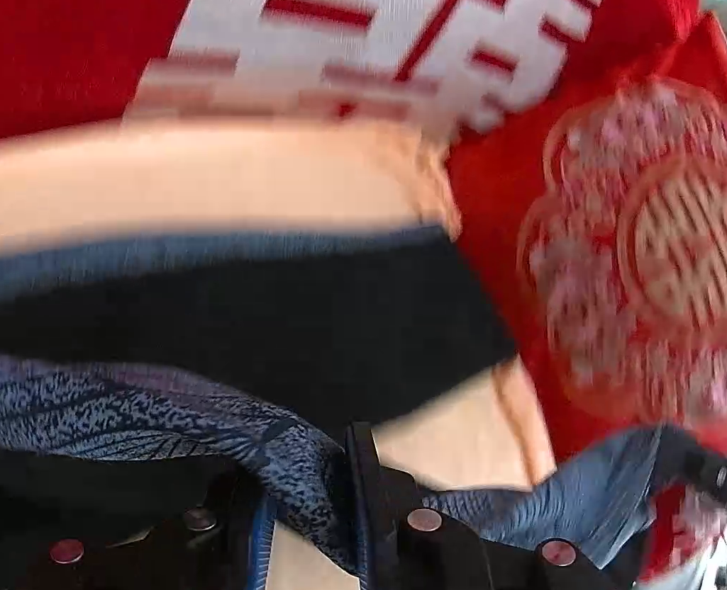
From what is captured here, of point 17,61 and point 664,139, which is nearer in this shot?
point 17,61

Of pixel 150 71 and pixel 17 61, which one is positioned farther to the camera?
pixel 150 71

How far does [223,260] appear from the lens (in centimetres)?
27.3

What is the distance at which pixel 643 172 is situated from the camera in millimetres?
319

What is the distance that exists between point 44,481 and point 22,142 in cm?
22.6

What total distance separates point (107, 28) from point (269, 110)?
0.483ft

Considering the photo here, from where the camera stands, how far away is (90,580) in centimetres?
5.3

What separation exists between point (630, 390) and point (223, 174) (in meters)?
0.377

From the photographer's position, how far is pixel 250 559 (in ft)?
0.222

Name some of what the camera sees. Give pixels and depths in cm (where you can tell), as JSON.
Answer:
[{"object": "blue patterned waistband", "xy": [62, 406]}, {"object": "peach cushion", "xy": [98, 187], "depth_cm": 24.8}, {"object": "smaller red embroidered pillow", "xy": [665, 265], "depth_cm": 30.5}]

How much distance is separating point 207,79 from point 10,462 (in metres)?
0.263

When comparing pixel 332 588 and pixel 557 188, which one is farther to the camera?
pixel 557 188

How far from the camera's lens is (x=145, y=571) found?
0.178 feet

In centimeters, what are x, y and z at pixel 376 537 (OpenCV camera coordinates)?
(0.3, 4.6, 7.4)

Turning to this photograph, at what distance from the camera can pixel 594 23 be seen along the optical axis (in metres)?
0.333

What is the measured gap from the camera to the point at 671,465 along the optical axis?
0.142m

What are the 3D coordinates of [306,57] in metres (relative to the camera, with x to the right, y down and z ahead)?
(-0.036, -0.166, 0.270)

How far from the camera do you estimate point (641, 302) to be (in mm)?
317
